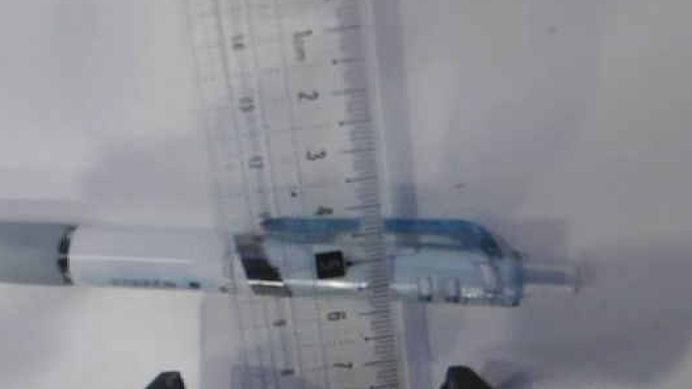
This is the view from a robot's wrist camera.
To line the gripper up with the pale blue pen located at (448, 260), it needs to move 2.6 cm to the right.
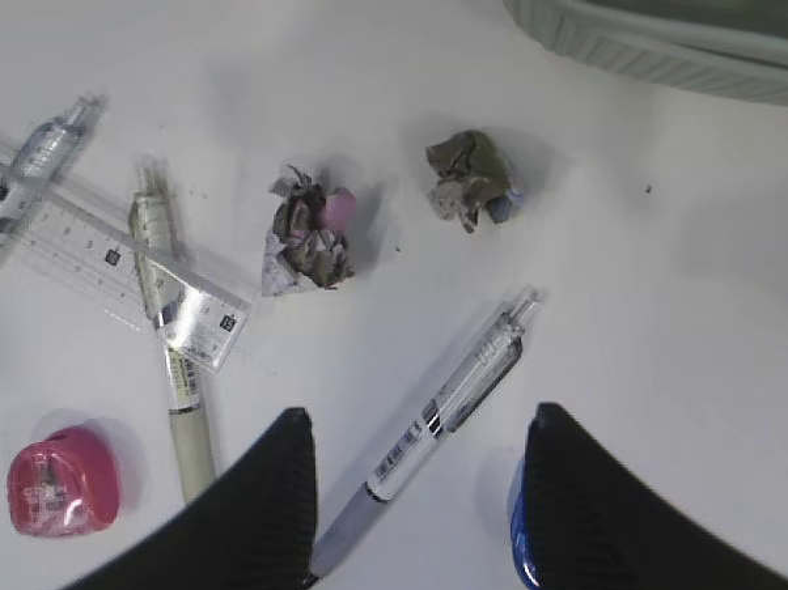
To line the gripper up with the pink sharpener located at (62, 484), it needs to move 13.3 cm to the left.
